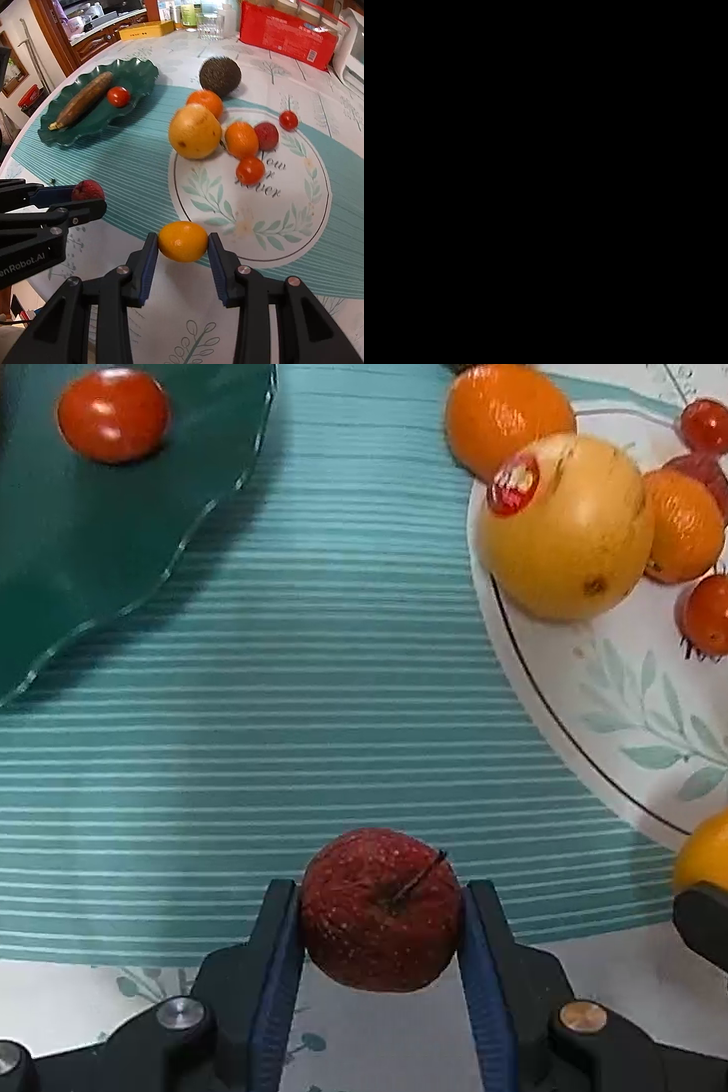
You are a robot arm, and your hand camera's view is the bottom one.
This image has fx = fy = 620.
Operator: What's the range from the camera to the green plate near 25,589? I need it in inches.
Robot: About 6.1 in
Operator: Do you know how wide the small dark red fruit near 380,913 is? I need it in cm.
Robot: About 2.9 cm
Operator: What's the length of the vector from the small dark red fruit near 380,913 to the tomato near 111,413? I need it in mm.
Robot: About 162 mm
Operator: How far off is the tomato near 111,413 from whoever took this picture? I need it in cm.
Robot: About 15.6 cm
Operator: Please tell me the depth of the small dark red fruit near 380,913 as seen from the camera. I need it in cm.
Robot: About 10.5 cm
